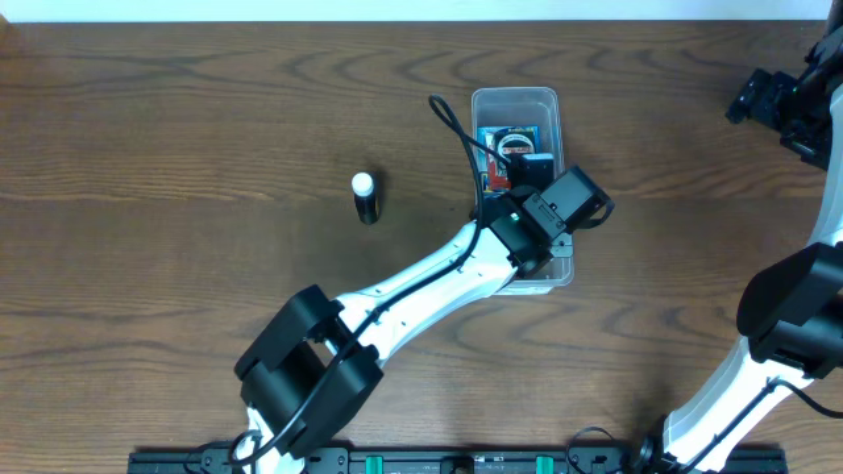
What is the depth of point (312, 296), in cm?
46.1
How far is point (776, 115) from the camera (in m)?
0.705
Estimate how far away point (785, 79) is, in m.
0.709
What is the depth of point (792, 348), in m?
0.525
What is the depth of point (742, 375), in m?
0.569
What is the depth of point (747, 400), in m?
0.582
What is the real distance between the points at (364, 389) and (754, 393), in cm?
38.6
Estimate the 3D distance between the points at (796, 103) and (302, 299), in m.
0.574
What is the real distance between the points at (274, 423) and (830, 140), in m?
0.678
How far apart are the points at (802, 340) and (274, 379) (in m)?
0.446
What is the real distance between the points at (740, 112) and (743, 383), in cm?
34.7
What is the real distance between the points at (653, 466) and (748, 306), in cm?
25.4
